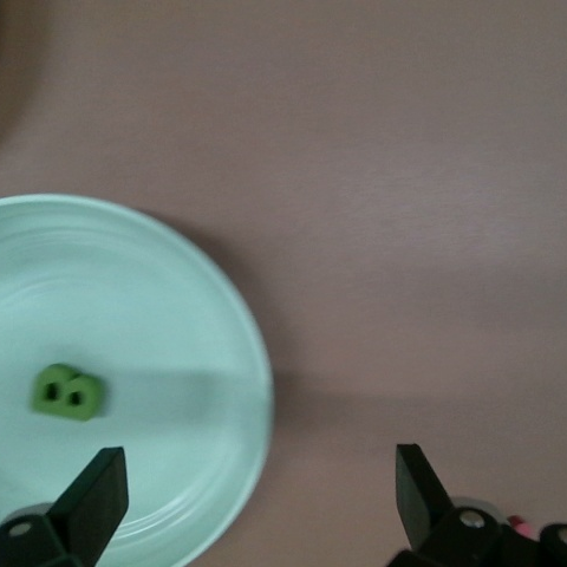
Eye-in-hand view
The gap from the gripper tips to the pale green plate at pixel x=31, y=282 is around 14.7 centimetres.
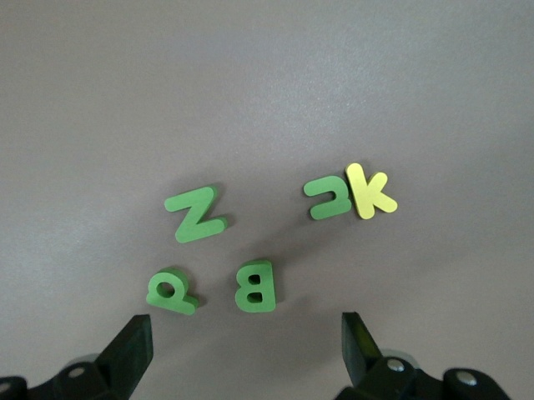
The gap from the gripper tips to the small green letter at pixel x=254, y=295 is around 4.1 centimetres.
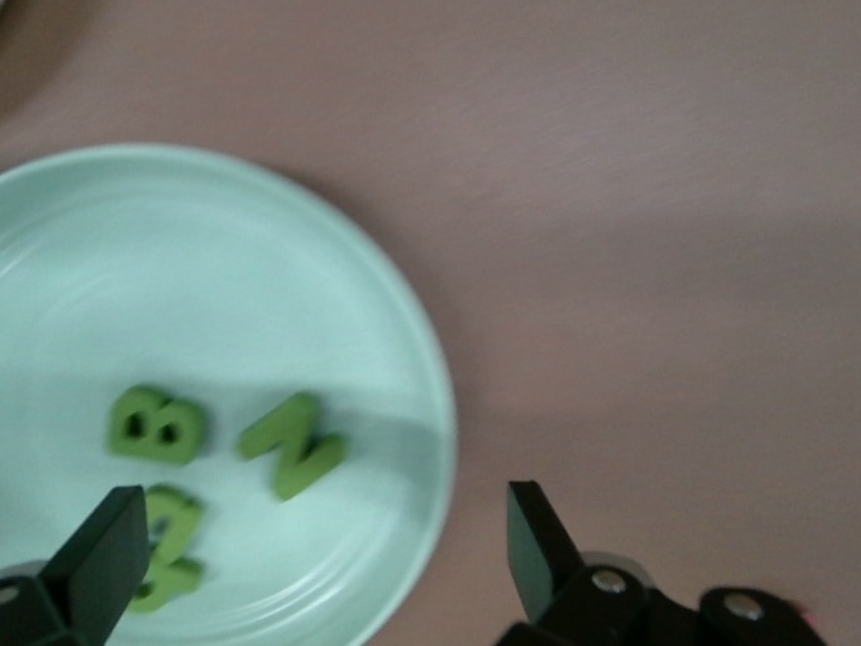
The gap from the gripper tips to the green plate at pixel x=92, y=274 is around 11.1 centimetres.
